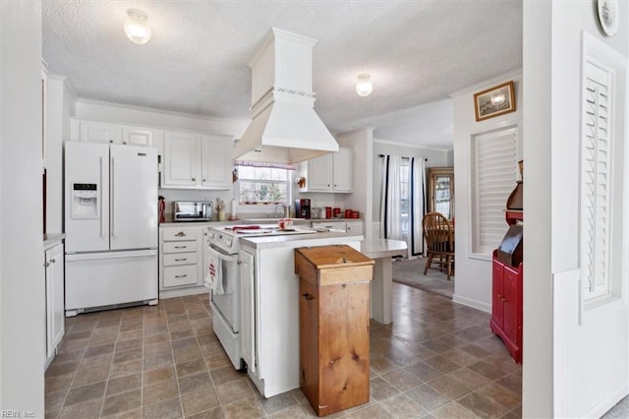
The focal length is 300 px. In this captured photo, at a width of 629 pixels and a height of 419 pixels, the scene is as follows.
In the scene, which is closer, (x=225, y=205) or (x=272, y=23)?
(x=272, y=23)

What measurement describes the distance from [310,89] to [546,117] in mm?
1700

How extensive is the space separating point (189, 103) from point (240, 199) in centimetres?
161

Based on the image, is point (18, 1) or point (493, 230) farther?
point (493, 230)

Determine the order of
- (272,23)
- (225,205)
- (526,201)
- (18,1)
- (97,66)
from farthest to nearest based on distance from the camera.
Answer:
(225,205) > (97,66) > (272,23) > (526,201) > (18,1)

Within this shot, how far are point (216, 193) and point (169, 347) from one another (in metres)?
2.64

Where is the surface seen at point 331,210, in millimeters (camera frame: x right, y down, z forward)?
(322, 28, 5672)

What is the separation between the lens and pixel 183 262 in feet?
12.8

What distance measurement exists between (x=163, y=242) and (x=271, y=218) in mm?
1701

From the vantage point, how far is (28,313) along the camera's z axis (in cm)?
88

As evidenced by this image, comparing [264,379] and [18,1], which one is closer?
[18,1]

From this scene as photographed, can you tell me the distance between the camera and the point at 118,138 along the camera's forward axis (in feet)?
12.5

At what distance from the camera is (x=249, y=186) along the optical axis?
504cm

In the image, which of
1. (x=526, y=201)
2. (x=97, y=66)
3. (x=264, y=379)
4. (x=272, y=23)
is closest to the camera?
(x=526, y=201)

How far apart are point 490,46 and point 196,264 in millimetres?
3946

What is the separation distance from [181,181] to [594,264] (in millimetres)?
4252

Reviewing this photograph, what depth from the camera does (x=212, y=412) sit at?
171 centimetres

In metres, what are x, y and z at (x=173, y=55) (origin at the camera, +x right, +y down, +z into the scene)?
(-1.26, -1.37, 2.71)

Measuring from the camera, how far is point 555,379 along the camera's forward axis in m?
1.40

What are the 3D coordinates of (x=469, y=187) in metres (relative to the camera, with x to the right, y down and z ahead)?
(1.74, -0.25, 3.42)

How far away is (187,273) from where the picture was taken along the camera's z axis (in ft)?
12.9

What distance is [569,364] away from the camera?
4.80 feet

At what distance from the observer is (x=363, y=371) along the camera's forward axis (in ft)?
5.76
